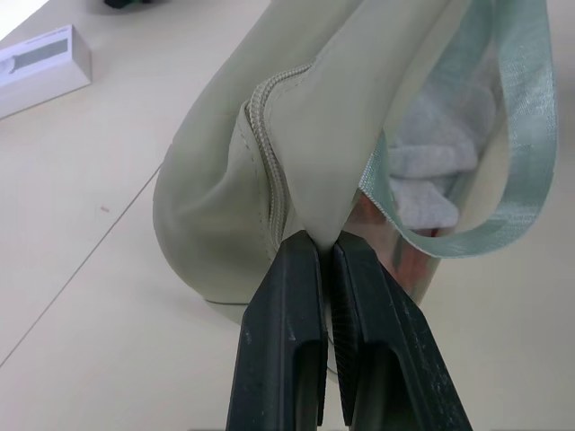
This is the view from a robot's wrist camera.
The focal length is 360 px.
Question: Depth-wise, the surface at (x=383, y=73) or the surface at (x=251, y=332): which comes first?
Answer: the surface at (x=251, y=332)

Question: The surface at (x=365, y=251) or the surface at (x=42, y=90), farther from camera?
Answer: the surface at (x=42, y=90)

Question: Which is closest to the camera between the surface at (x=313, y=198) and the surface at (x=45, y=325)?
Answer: the surface at (x=313, y=198)

